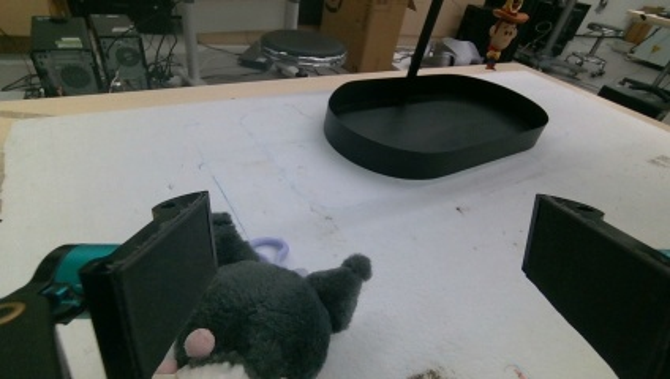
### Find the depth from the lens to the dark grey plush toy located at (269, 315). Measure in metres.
Maybe 0.14 metres.

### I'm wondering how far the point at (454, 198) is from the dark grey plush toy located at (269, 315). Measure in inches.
Roughly 9 inches.

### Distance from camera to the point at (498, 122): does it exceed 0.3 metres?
Yes

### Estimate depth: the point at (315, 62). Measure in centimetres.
114 centimetres or so.

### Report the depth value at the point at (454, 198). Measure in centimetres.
Estimated at 31 centimetres.

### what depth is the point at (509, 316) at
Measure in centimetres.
Maybe 22 centimetres.

